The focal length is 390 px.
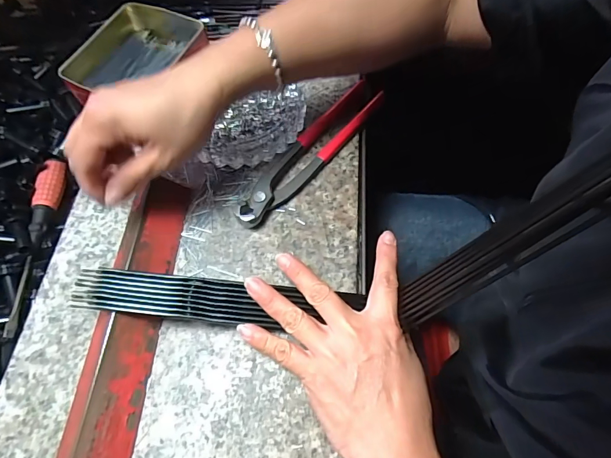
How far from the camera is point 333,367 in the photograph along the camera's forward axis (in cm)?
25.7

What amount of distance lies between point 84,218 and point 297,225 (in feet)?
0.632

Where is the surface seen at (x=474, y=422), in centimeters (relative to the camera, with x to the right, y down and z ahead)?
(18.4, 21.1, 41.6)

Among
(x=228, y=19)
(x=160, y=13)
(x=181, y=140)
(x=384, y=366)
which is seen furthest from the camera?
(x=228, y=19)

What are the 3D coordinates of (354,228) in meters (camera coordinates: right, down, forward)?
(0.044, -0.001, 0.341)

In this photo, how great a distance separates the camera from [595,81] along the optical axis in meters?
0.245

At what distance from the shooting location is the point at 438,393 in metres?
0.451

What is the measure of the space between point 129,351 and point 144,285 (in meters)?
0.048

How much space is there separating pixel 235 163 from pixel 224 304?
0.134 meters

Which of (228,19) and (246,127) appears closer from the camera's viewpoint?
(246,127)

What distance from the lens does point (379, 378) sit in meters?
0.250

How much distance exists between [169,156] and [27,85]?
0.299 m

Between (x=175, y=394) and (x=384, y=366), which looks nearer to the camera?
(x=384, y=366)

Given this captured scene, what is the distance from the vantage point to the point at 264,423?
0.273 metres

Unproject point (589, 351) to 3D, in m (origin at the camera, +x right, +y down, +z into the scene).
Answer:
(0.161, 0.069, 0.214)

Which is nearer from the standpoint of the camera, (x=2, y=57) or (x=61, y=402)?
(x=61, y=402)

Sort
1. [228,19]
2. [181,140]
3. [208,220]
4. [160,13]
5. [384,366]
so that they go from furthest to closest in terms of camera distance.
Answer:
[228,19] > [160,13] > [208,220] > [181,140] > [384,366]

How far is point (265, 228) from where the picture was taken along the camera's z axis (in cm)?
34.4

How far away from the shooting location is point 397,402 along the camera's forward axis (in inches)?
9.68

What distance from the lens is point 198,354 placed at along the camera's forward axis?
298mm

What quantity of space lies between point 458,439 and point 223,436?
263 millimetres

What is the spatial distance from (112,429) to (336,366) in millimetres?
155

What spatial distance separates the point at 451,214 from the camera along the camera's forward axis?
1.530ft
